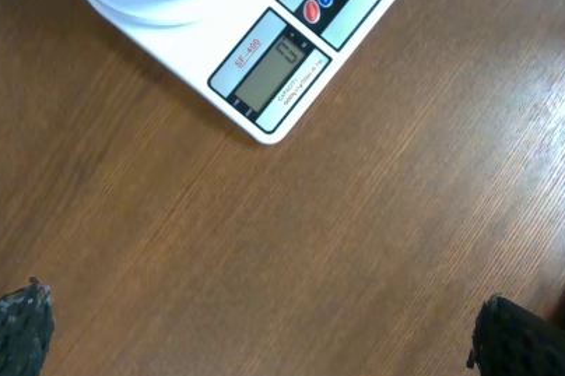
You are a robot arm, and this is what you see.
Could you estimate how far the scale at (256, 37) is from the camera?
Roughly 302 millimetres.

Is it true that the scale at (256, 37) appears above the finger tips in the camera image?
Yes.

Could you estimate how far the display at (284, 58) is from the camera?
Roughly 304 millimetres.

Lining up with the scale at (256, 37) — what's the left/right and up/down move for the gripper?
Adjust 9 millimetres to the left and 11 millimetres up.

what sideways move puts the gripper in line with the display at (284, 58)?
Looks like 9 millimetres to the right.

